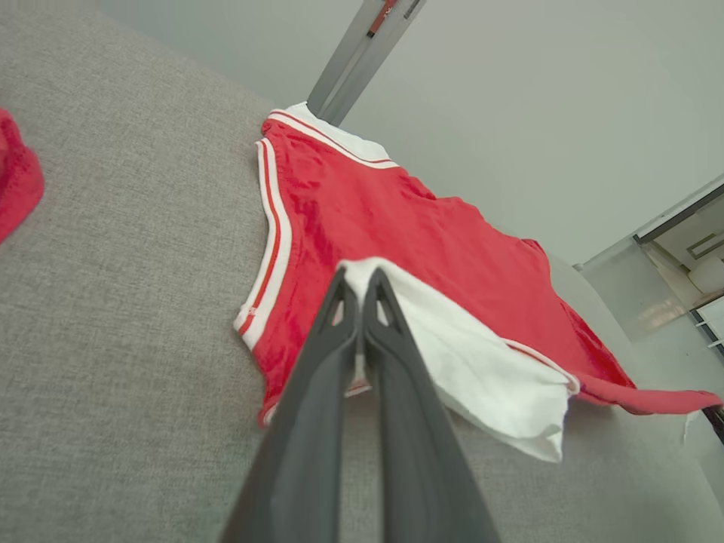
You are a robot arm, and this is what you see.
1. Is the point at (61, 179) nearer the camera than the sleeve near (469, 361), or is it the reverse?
sleeve near (469, 361)
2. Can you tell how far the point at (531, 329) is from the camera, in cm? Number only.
39
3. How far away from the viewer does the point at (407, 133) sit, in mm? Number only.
758
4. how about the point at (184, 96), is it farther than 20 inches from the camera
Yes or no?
No
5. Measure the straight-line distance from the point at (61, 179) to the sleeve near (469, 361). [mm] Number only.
216
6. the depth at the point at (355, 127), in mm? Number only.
729
